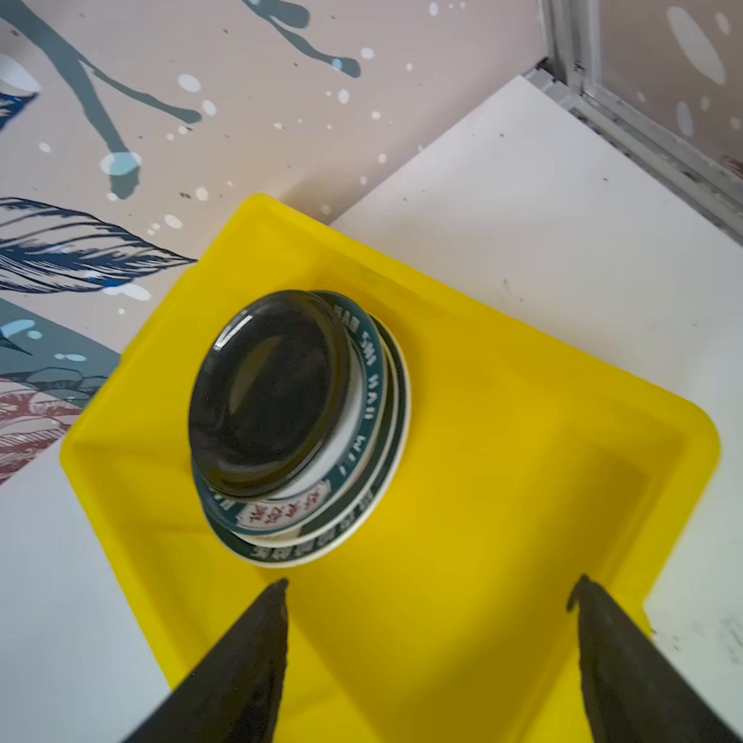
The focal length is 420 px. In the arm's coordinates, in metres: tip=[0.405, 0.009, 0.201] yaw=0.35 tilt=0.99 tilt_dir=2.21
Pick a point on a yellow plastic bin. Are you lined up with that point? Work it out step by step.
Yellow plastic bin: pixel (483, 514)
Where the gripper would land if lowered straight down: (553, 591)
Error right in the image ≈ -0.039 m
Error up in the image ≈ 0.043 m
Image right, in the arm's axes = (cos(yaw), sin(yaw)) = (cos(0.35), sin(0.35)) = (0.939, 0.343)
Image up, in the arm's axes = (-sin(yaw), cos(yaw)) = (-0.343, 0.939)
Move = error right × image right + error up × image up = -0.039 × (0.939, 0.343) + 0.043 × (-0.343, 0.939) = (-0.051, 0.027) m
New position = tip + move = (0.405, 0.009) + (-0.051, 0.027) = (0.354, 0.036) m
Distance to move = √((-0.051)² + 0.027²) = 0.058 m
Lined up (within 0.02 m)? 0.058 ≥ 0.02, so no
